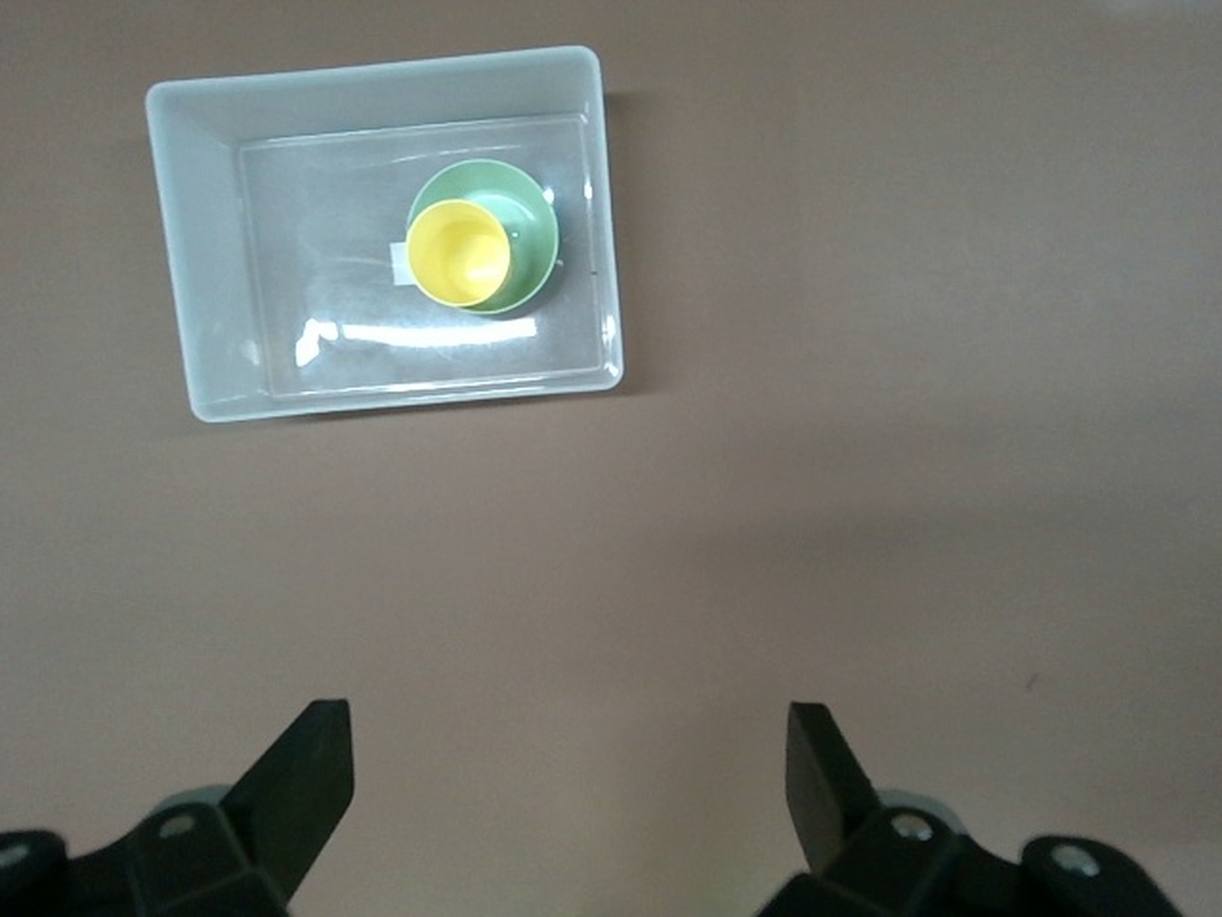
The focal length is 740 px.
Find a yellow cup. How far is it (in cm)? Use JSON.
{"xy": [455, 237], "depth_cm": 55.8}
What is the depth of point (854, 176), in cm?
61.9
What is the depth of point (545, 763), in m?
0.68
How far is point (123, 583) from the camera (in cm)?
65.7
